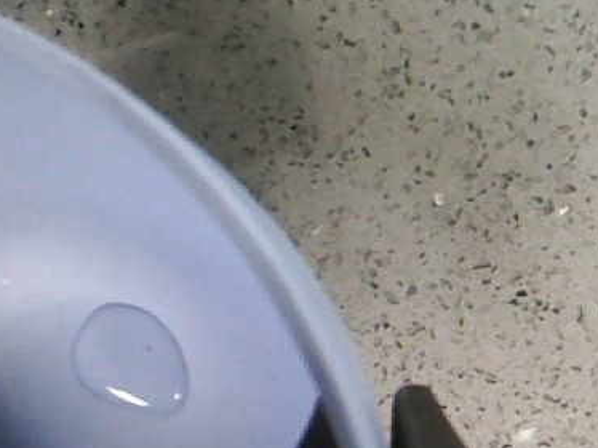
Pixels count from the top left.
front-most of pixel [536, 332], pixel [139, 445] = Pixel [139, 445]
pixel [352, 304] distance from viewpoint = 0.205 metres
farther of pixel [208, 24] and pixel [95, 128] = Pixel [208, 24]
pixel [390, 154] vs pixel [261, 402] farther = Pixel [390, 154]
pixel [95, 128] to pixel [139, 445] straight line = 0.061 metres
